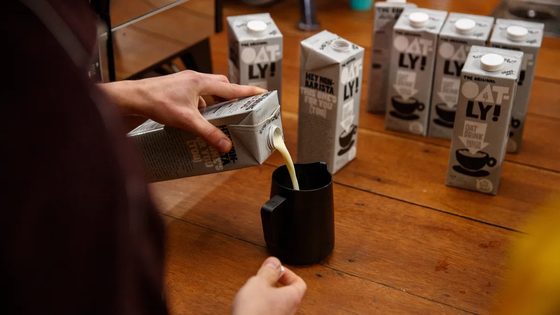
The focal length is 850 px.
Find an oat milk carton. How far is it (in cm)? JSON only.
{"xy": [196, 151], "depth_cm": 98.5}
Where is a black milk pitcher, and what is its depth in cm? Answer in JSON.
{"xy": [299, 214], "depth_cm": 97.0}
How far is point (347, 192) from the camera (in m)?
1.159
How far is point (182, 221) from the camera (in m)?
1.099
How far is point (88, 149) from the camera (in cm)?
60.5
